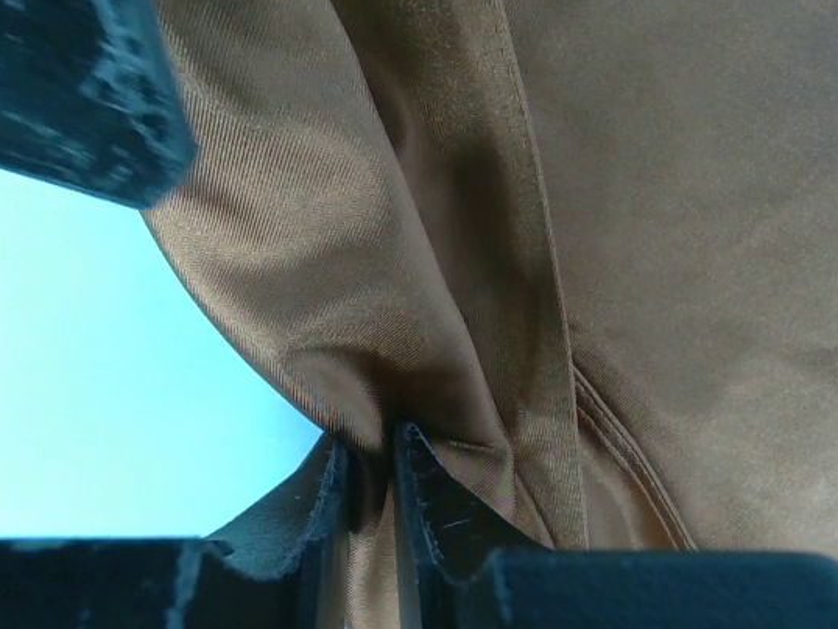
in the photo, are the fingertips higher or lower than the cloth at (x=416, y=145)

lower

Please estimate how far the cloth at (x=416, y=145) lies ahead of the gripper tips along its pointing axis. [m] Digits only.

0.042

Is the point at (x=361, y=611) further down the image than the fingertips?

yes

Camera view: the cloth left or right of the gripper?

right

